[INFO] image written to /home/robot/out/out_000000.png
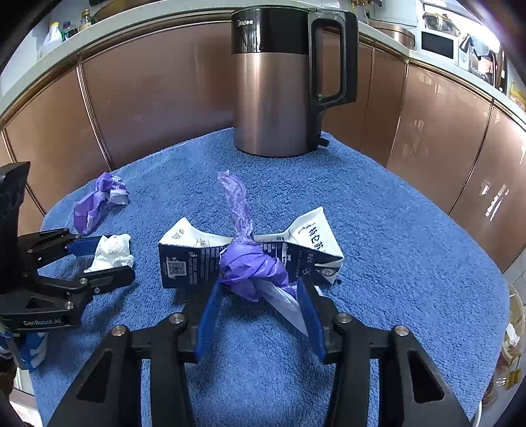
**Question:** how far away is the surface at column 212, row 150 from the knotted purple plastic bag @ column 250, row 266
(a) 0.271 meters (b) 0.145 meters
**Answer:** (a) 0.271 meters

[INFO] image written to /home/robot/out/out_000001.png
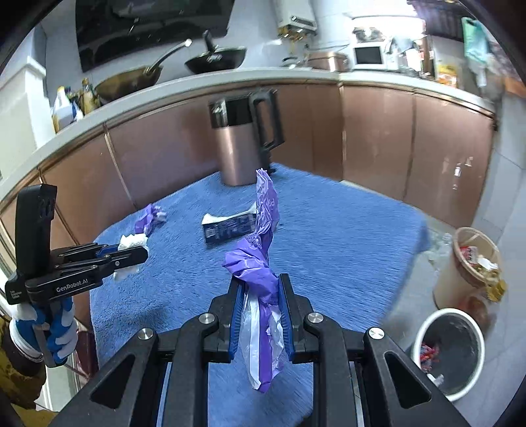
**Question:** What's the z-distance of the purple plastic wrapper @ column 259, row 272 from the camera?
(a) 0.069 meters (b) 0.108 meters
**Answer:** (b) 0.108 meters

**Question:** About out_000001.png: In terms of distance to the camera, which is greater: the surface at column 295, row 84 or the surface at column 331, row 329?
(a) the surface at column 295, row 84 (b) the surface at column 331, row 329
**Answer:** (a) the surface at column 295, row 84

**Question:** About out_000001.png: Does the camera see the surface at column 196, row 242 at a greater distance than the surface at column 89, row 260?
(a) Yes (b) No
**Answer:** (a) Yes

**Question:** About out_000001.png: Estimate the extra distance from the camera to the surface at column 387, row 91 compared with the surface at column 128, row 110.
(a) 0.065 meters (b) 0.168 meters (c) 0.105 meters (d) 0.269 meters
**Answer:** (d) 0.269 meters

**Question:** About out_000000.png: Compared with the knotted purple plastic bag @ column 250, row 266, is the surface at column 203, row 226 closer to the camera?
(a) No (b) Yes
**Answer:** (a) No

